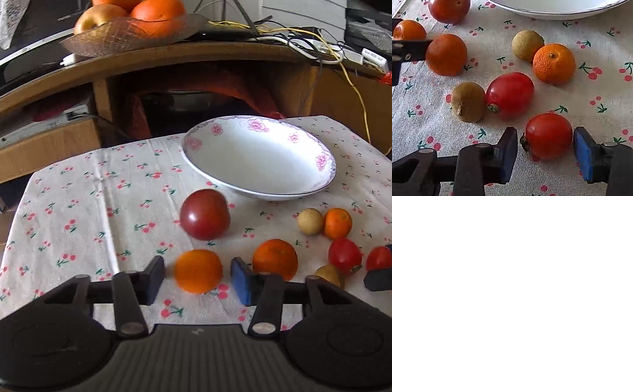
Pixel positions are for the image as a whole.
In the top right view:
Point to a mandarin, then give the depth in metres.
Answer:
(554, 63), 0.178 metres

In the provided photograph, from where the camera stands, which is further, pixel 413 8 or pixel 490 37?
pixel 413 8

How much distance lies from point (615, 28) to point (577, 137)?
13.5cm

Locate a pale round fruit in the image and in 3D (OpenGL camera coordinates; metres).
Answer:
(528, 45), at (0.012, 0.040, -0.198)

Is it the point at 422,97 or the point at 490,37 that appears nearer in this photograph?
the point at 422,97

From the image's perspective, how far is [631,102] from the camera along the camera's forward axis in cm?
17.2

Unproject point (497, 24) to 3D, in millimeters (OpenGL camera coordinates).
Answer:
(-15, 69, -240)

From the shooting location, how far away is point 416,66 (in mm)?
228

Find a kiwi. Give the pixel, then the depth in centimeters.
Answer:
[468, 100], 17.7 centimeters

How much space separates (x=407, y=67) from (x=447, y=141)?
90 mm

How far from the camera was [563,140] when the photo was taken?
151mm

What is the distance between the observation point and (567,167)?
15.9 cm

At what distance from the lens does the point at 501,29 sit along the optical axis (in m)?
0.235

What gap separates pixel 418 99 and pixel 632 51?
0.596 ft

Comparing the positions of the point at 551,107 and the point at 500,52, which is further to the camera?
the point at 500,52

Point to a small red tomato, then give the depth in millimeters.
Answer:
[549, 134], 149 millimeters

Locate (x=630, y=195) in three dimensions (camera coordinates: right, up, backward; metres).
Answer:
(0.031, -0.028, -0.062)

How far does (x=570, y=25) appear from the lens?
0.224 m

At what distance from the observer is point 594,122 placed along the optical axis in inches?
6.74

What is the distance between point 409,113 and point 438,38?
0.213 ft

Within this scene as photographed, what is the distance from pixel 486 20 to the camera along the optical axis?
24.6cm
